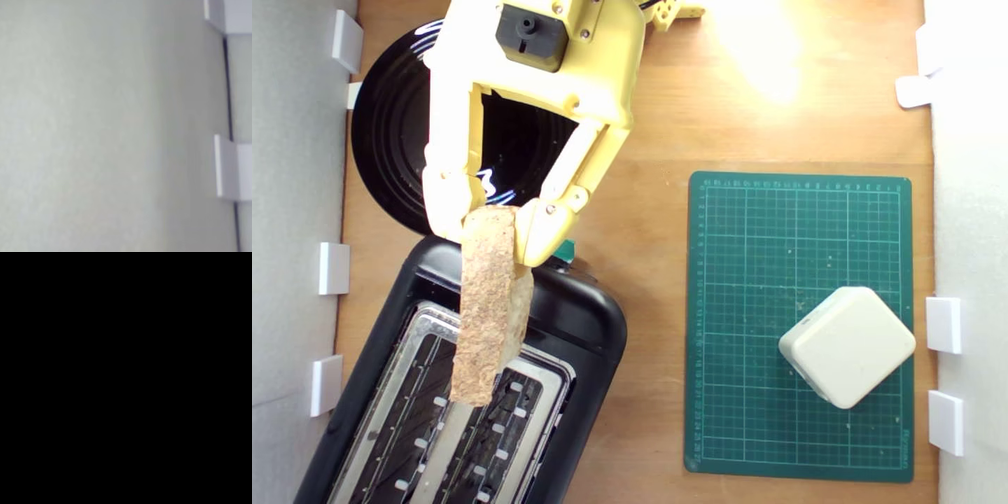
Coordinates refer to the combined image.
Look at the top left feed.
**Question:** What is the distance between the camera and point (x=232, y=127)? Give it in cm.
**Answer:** roughly 62.9cm

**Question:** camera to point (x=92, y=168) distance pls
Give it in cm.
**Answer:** roughly 43.9cm

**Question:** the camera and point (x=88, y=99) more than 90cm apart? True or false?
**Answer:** false

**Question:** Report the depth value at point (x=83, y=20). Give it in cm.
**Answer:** roughly 48.8cm

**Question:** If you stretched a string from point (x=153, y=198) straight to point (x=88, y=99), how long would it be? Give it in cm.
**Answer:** roughly 11.2cm

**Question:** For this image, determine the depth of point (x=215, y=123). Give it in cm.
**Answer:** roughly 58.9cm

